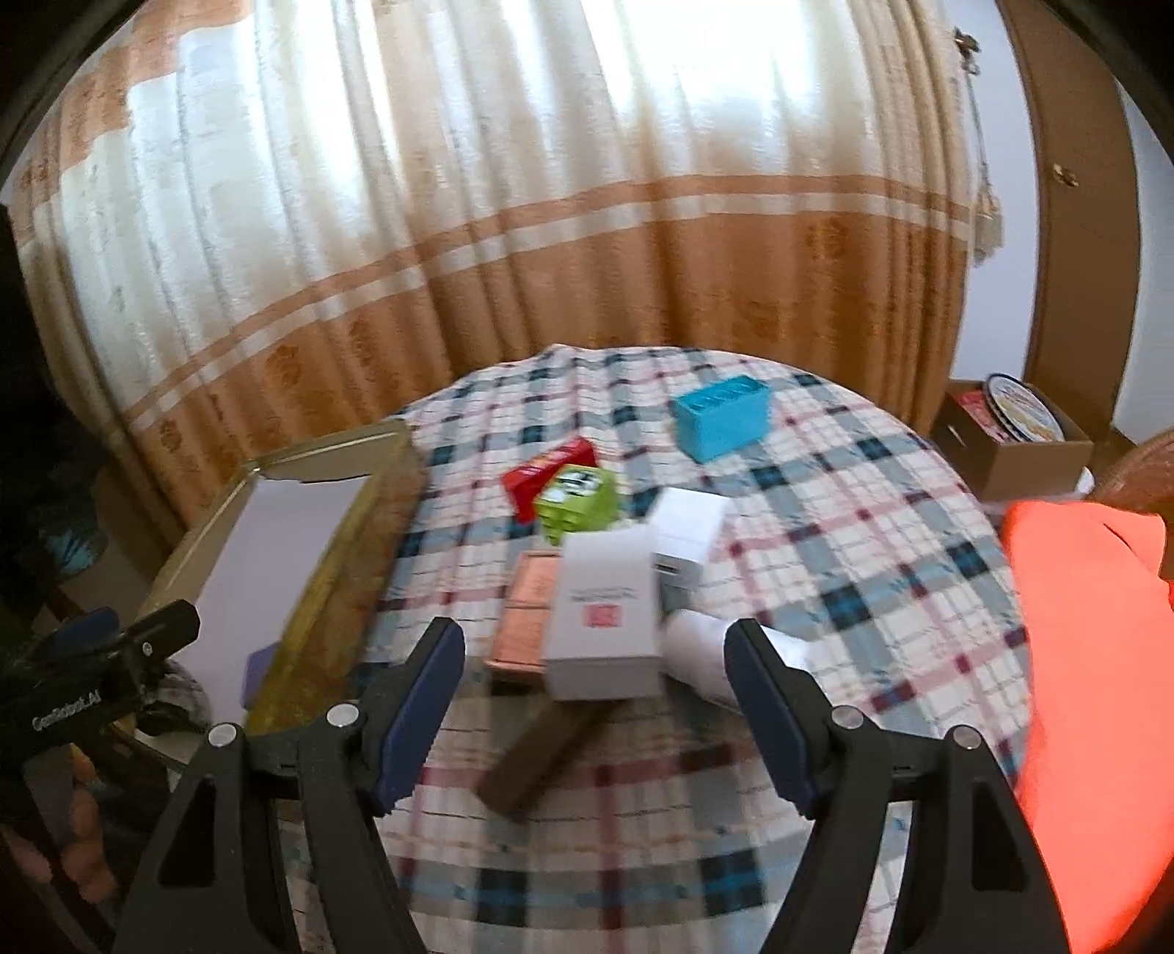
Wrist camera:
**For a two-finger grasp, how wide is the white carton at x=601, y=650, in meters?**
Somewhere near 0.039 meters.

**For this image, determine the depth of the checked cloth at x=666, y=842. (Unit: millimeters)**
Maybe 127 millimeters.

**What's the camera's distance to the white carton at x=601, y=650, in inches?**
Looks like 5.8 inches.

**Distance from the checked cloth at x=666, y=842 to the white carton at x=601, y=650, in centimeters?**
roughly 7.9 centimeters

